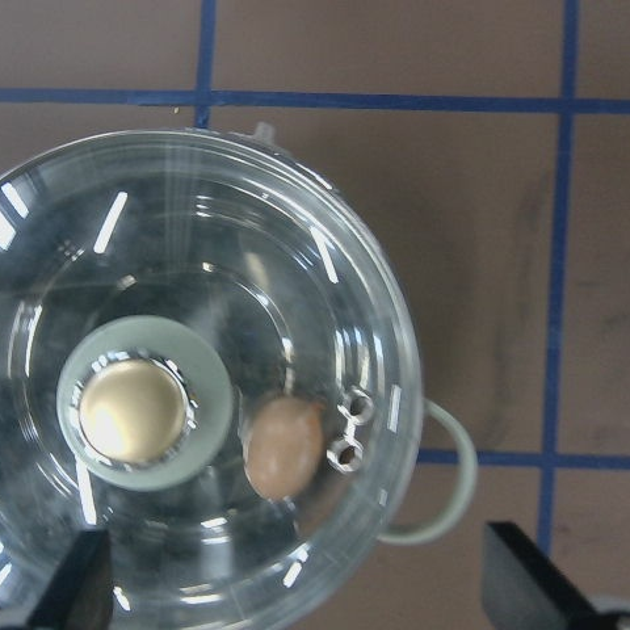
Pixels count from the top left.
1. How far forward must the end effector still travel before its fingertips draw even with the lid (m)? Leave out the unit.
0.075
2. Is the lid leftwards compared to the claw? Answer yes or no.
Yes
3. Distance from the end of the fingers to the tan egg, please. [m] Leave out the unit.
0.138
